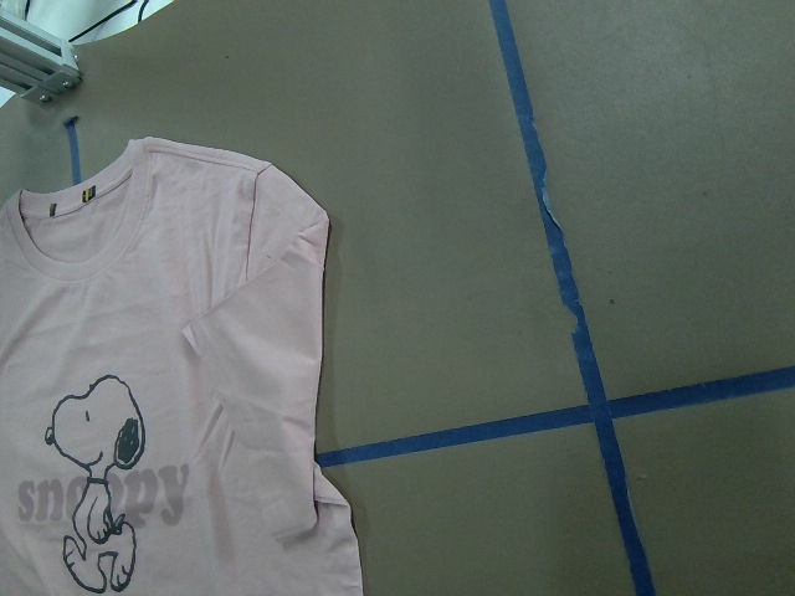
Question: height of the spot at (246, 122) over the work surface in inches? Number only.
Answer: 0.0

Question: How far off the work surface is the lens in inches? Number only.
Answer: 13.4

